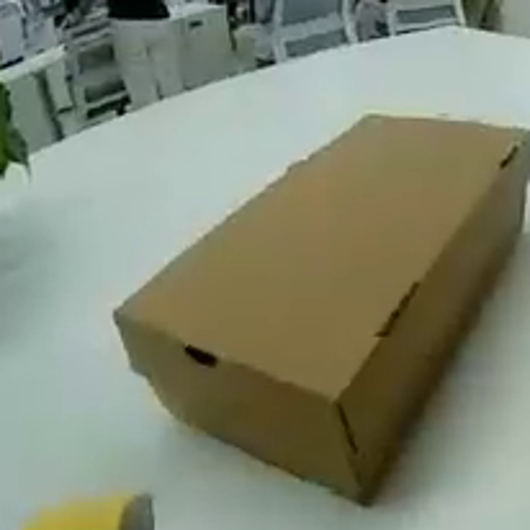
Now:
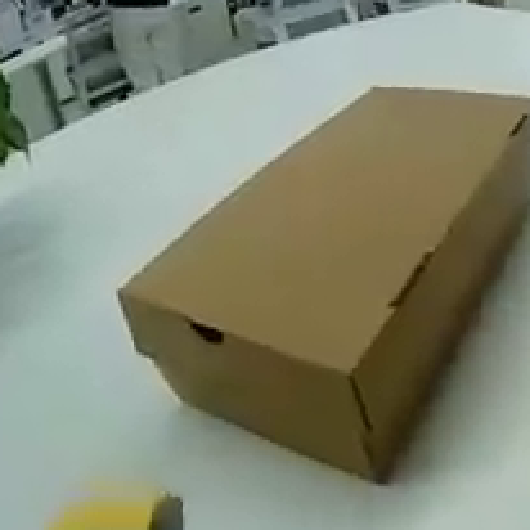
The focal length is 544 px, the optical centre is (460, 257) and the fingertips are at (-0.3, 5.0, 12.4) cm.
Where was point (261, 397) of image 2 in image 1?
[251, 419]
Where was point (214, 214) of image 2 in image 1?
[210, 238]
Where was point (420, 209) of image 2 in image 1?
[410, 238]
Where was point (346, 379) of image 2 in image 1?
[332, 405]
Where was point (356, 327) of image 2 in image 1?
[344, 354]
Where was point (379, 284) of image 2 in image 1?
[368, 312]
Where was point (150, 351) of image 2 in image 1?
[144, 370]
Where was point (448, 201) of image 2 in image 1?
[438, 231]
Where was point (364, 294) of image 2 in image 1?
[352, 321]
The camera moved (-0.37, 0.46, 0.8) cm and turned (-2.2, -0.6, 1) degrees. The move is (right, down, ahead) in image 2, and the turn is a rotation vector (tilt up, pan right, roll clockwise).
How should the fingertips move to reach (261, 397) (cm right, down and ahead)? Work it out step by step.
Match in image 1: (251, 419)
Lens distortion: too large to triangulate
Depth by eye ≈ 24.7 cm
Right of the camera ≈ -9.8 cm
Down from the camera ≈ 6.8 cm
Offset = (right, down, depth) − fingertips = (-9.8, 6.8, 24.7) − (-0.3, 5.0, 12.4) = (-9.5, 1.8, 12.3) cm
Between the fingers? no
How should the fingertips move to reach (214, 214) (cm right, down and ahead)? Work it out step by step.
Match in image 1: (210, 238)
Lens distortion: too large to triangulate
Depth by eye ≈ 30.3 cm
Right of the camera ≈ -14.8 cm
Down from the camera ≈ -2.6 cm
Offset = (right, down, depth) − fingertips = (-14.8, -2.6, 30.3) − (-0.3, 5.0, 12.4) = (-14.5, -7.6, 17.9) cm
Between the fingers? no
